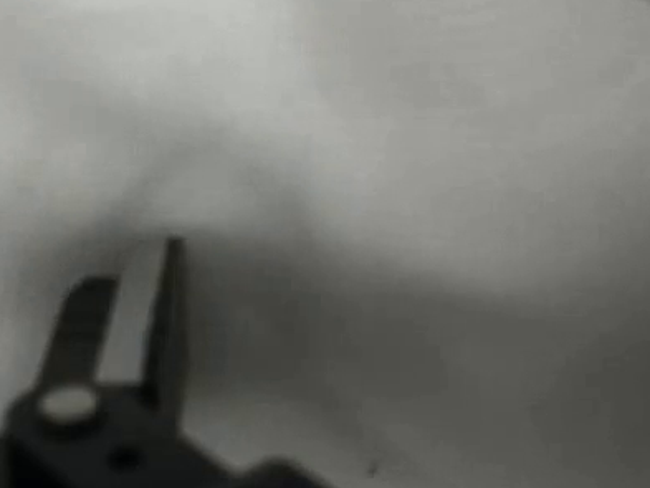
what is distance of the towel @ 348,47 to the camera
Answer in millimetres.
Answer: 145 mm
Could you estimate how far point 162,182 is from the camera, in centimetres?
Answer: 15.3 cm
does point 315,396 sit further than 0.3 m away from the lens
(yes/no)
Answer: no
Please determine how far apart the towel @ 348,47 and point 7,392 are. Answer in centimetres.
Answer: 6.3 cm
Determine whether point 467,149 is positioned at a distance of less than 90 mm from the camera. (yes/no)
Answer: no
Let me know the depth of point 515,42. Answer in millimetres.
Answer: 147 mm
